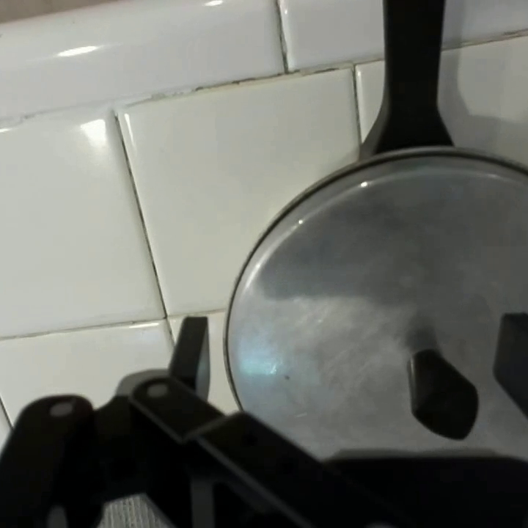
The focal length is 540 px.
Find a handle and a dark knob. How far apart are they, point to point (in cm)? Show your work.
Handle: pixel (410, 125), depth ≈ 20.8 cm
Dark knob: pixel (443, 391), depth ≈ 18.4 cm
Offset in the image plane ≈ 9.7 cm
Depth offset = 20.8 − 18.4 = 2.4 cm
Total distance = √(offset in the image plane² + depth offset²) = √(9.7² + 2.4²) = 10.0 cm
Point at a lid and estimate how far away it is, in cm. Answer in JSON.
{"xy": [433, 243], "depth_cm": 19.3}
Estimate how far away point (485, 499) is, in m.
0.09
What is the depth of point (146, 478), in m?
0.12
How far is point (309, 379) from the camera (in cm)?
21.4
